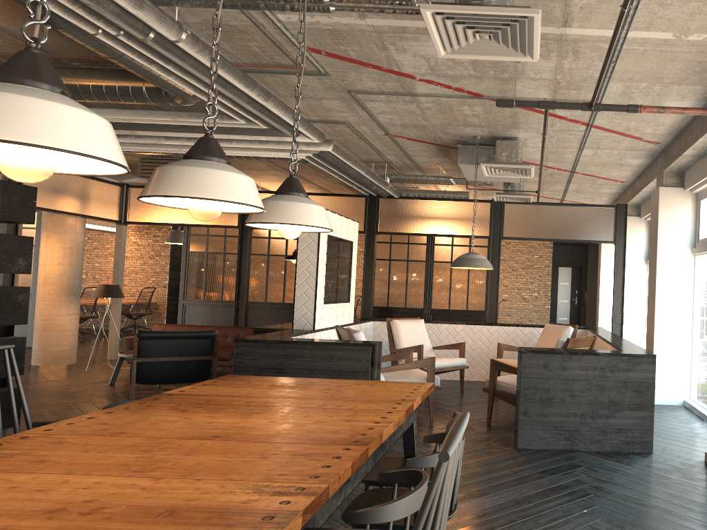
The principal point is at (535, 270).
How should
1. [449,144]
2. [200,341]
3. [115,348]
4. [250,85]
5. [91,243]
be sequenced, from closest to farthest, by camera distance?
1. [250,85]
2. [200,341]
3. [449,144]
4. [115,348]
5. [91,243]

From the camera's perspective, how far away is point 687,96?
509 centimetres

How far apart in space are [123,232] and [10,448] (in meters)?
8.82

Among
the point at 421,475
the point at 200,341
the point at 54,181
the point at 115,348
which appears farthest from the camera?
the point at 115,348

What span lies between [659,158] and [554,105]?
330cm

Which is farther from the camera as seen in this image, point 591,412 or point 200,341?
point 200,341

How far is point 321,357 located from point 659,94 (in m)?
3.68

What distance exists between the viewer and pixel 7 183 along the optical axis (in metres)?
4.21

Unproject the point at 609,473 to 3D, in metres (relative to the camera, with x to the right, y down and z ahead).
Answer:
(0.55, 1.49, 4.24)

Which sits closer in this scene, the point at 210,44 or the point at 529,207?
the point at 210,44

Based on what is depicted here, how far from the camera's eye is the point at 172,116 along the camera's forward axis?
5098mm

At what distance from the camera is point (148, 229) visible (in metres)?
13.8

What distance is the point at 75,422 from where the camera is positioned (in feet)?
6.69

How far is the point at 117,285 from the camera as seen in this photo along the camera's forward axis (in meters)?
8.10

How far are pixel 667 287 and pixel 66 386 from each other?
717cm

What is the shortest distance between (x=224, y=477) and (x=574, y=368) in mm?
3495

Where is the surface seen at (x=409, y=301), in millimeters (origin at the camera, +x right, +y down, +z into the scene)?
(-2205, 534, 10068)

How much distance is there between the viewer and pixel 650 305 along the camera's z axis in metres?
7.30

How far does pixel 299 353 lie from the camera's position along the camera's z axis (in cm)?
480

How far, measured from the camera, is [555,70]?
4607 millimetres

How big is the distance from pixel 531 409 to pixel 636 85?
288cm

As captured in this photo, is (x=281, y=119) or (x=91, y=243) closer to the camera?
(x=281, y=119)

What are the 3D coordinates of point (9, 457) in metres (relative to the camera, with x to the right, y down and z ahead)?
(-1.50, 0.53, 1.63)
